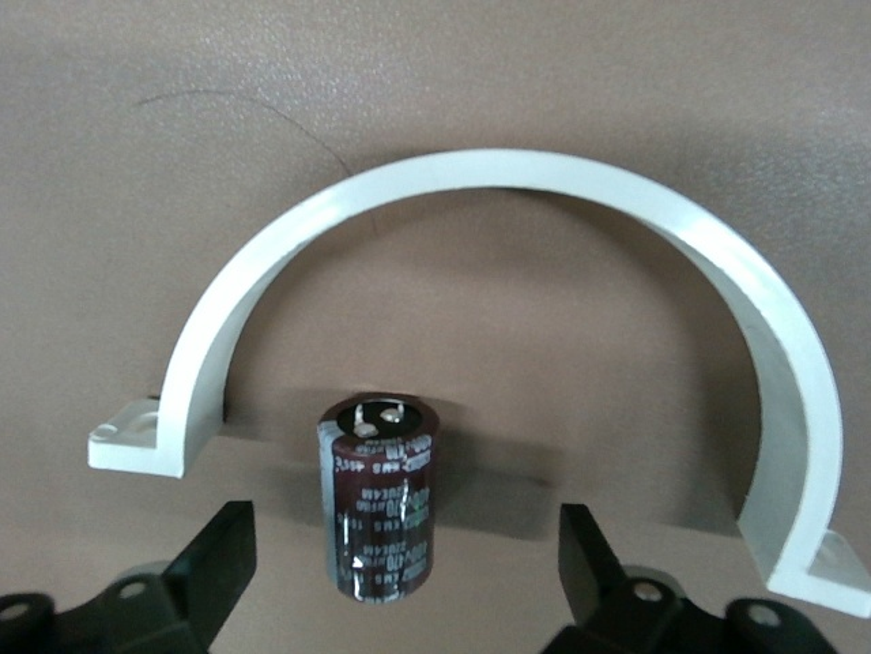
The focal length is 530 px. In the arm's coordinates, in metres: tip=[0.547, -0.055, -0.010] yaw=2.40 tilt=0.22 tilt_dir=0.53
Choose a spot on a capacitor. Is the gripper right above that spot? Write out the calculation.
Capacitor: pixel (376, 436)
Going straight down, the gripper lands at: (406, 532)
Error right in the image ≈ -0.003 m
Error up in the image ≈ 0.046 m
Image right, in the arm's axes = (cos(yaw), sin(yaw)) = (cos(2.40), sin(2.40)) = (-0.737, 0.675)
Image up, in the arm's axes = (-sin(yaw), cos(yaw)) = (-0.675, -0.737)
Move = error right * image right + error up * image up = -0.003 * (-0.737, 0.675) + 0.046 * (-0.675, -0.737) = (-0.029, -0.036) m
New position = tip + move = (0.547, -0.055) + (-0.029, -0.036) = (0.518, -0.091) m
Distance to move = sqrt((-0.029)^2 + (-0.036)^2) = 0.046 m
Lined up (within 0.02 m)? 0.046 >= 0.02, so no
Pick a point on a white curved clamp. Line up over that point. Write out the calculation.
White curved clamp: pixel (806, 562)
Going straight down, the gripper lands at: (406, 532)
Error right in the image ≈ 0.100 m
Error up in the image ≈ 0.017 m (as if seen from straight overhead; perspective puts the point's pixel below the landing spot)
Image right, in the arm's axes = (cos(yaw), sin(yaw)) = (cos(2.40), sin(2.40)) = (-0.737, 0.675)
Image up, in the arm's axes = (-sin(yaw), cos(yaw)) = (-0.675, -0.737)
Move = error right * image right + error up * image up = 0.100 * (-0.737, 0.675) + 0.017 * (-0.675, -0.737) = (-0.085, 0.055) m
New position = tip + move = (0.547, -0.055) + (-0.085, 0.055) = (0.462, 0.000) m
Distance to move = sqrt((-0.085)^2 + 0.055^2) = 0.101 m
Lined up already (within 0.02 m)? 0.101 >= 0.02, so no
